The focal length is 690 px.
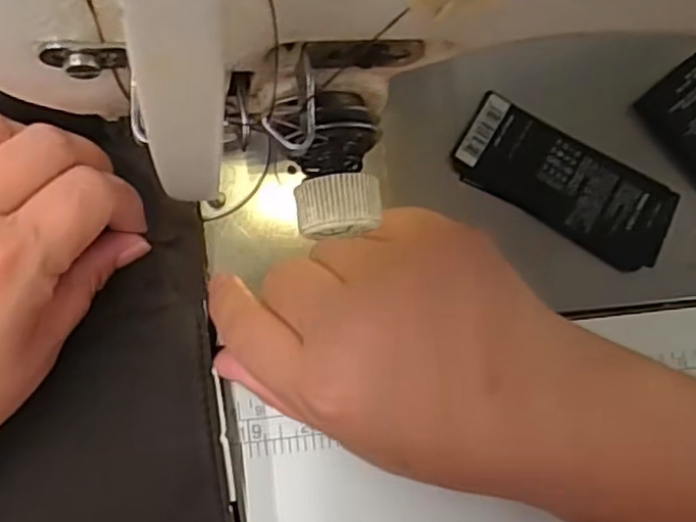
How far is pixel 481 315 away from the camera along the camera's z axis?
20.9 cm

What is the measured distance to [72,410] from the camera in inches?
9.84

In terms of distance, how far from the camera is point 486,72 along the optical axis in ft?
1.035

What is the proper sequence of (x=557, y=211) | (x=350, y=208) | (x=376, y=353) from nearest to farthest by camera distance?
(x=350, y=208)
(x=376, y=353)
(x=557, y=211)

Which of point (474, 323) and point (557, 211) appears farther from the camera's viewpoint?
point (557, 211)

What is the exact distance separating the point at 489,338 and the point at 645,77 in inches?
6.94

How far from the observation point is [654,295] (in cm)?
30.7

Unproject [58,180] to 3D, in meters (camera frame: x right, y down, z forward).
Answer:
(-0.094, -0.026, 0.218)

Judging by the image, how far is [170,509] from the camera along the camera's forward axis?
247mm

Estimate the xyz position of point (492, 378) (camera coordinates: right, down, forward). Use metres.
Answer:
(0.043, 0.036, 0.213)

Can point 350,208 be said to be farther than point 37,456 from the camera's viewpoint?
No

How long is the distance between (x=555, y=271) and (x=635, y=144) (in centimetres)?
7.6

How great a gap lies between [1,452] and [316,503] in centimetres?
12.2

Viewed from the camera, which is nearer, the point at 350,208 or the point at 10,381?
the point at 350,208

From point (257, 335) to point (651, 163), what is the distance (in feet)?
0.660

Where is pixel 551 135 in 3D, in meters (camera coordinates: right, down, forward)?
(0.086, -0.053, 0.308)

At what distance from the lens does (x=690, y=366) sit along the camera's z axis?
0.303 m

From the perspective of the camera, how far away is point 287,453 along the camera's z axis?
26.9cm

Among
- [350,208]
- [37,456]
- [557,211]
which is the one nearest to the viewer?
[350,208]

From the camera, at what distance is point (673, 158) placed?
317 millimetres

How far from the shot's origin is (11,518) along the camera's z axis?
0.784 feet

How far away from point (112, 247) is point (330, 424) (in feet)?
0.357
